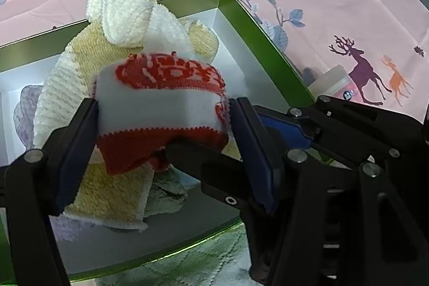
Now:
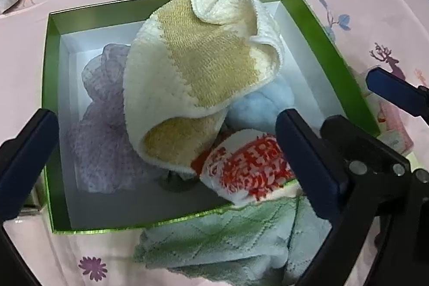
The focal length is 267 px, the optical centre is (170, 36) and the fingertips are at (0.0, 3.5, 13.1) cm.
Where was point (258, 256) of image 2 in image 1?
out of view
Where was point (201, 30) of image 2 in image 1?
[118, 57]
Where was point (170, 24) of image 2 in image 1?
[86, 54]
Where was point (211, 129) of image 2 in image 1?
[134, 173]
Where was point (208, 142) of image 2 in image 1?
[135, 186]
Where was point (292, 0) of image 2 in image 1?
[229, 5]
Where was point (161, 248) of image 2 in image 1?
out of view
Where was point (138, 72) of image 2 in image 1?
[47, 115]
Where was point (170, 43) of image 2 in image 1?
[86, 76]
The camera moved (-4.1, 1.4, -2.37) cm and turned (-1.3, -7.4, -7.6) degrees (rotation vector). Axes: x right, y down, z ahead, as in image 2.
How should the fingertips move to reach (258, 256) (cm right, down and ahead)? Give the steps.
Match in image 1: out of view, so can't triangulate
Depth by eye ≈ 14.7 cm
Right of the camera ≈ 6.9 cm
Down from the camera ≈ 17.3 cm
From the fingertips = (right, down, depth) - fingertips = (6.9, 17.3, 14.7) - (0.0, 3.5, 13.1) = (6.9, 13.8, 1.6) cm
Is that point where the fingertips would close? no
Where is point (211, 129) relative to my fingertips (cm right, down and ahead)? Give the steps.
Match in image 1: (134, 173)
Lens distortion: too large to triangulate
Depth by eye ≈ 16.8 cm
Right of the camera ≈ 2.7 cm
Down from the camera ≈ 6.2 cm
From the fingertips = (right, down, depth) - fingertips = (2.7, 6.2, 16.8) - (0.0, 3.5, 13.1) = (2.7, 2.7, 3.7) cm
Is that point where the fingertips would close? no
